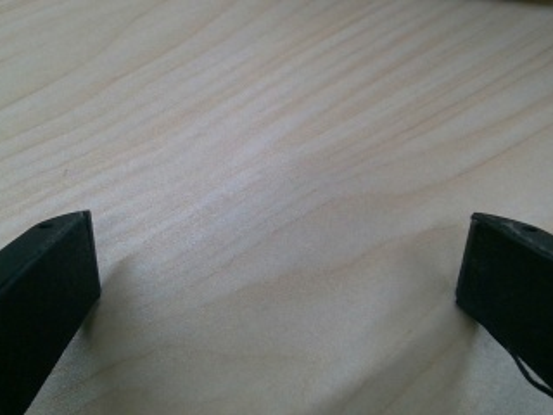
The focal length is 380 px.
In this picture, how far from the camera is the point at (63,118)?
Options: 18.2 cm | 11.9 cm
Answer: 11.9 cm
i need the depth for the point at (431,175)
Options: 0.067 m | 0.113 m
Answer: 0.113 m
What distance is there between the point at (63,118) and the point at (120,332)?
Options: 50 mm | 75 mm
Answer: 75 mm
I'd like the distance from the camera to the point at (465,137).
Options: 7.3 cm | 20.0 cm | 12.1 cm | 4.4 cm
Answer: 12.1 cm
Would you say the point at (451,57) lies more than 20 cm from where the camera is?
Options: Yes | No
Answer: No
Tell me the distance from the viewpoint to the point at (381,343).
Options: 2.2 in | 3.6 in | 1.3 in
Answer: 3.6 in
